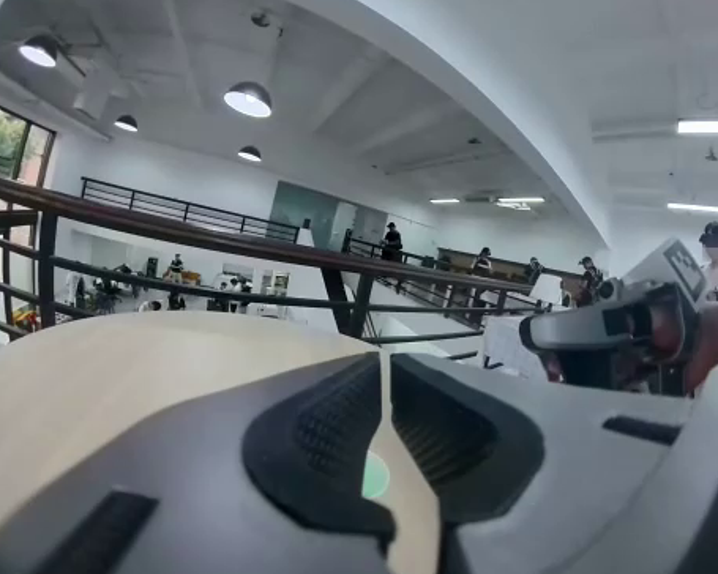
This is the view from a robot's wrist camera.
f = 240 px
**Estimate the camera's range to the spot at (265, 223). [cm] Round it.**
~624 cm.

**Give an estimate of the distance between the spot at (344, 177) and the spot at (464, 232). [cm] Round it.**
~397 cm.

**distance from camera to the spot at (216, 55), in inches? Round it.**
~104 in.

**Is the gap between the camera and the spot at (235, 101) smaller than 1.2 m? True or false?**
False.

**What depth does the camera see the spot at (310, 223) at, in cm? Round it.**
~666 cm.

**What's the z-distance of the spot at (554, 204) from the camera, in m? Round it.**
~4.70 m.

